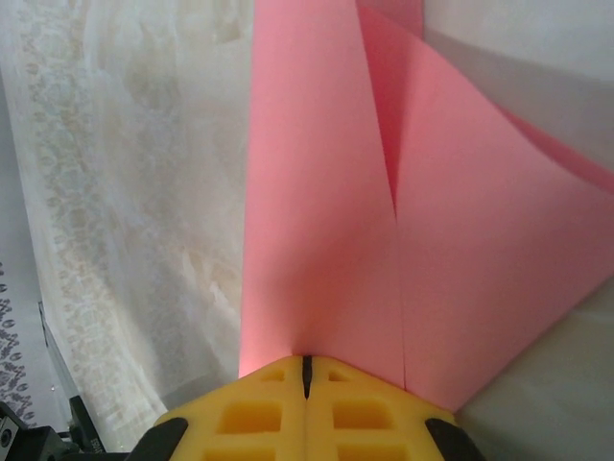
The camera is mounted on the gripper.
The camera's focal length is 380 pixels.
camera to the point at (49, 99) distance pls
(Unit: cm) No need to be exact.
About 27 centimeters.
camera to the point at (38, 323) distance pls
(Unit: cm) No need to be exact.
About 58 centimeters.
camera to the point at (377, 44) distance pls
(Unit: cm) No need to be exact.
About 6 centimeters.
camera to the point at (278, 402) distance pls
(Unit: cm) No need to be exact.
About 7 centimeters.
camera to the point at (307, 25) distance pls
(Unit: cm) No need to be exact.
About 7 centimeters.
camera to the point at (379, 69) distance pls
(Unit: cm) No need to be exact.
About 7 centimeters.
